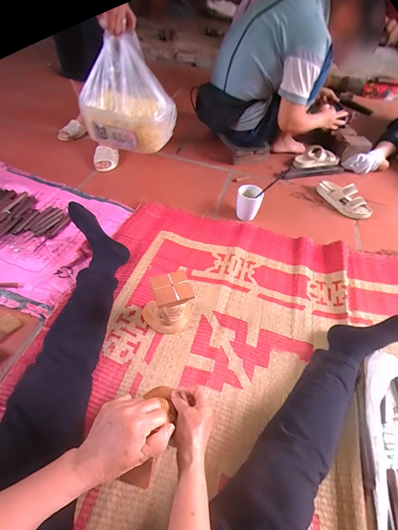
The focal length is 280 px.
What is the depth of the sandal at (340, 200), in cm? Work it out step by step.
Opposite edges: (324, 180), (367, 218)
True size ~ 22.1 cm
Size in the image = sqrt((367 - 324)**2 + (218 - 180)**2) = 57 px
Distance from the camera = focal length * true size / size in the image = 280 * 22.1 / 57 = 108.6 cm
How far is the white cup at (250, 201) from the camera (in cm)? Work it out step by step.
Opposite edges: (249, 184), (249, 221)
True size ~ 13.2 cm
Size in the image = 221 - 184 = 37 px
Distance from the camera = focal length * true size / size in the image = 280 * 13.2 / 37 = 99.9 cm
